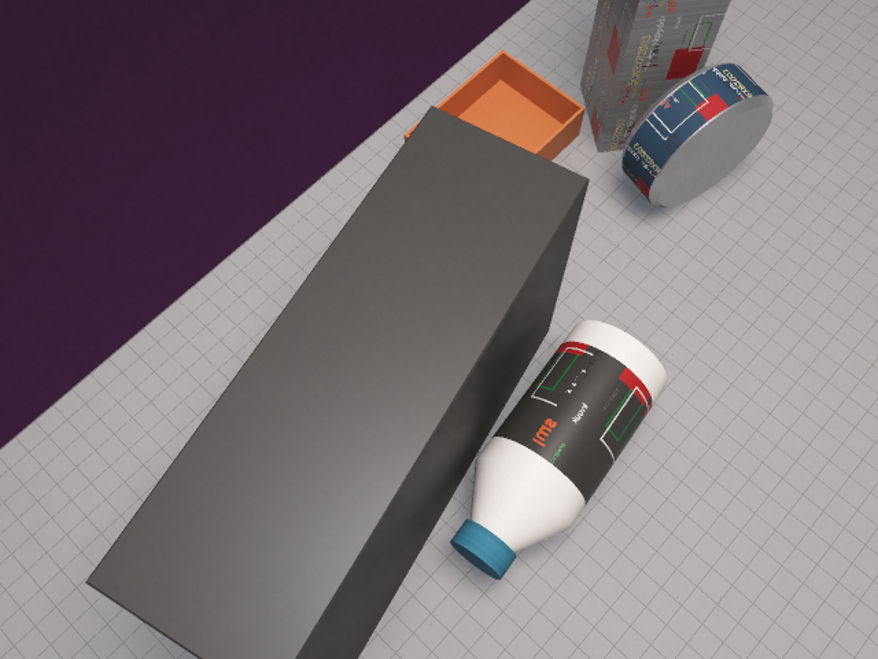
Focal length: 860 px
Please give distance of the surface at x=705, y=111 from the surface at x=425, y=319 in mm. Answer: 222mm.
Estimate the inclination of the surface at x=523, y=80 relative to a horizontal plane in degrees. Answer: 90 degrees.
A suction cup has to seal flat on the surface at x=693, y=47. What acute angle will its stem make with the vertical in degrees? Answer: 90 degrees.
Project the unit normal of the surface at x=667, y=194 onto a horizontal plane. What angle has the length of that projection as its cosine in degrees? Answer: 0 degrees.
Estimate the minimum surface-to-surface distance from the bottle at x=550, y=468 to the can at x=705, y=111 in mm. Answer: 92mm.
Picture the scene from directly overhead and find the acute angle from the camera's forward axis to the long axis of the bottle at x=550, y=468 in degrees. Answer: 37 degrees.
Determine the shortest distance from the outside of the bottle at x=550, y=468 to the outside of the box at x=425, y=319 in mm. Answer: 4mm.
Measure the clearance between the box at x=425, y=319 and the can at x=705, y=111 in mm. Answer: 89mm.
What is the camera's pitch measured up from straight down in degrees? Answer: 24 degrees.
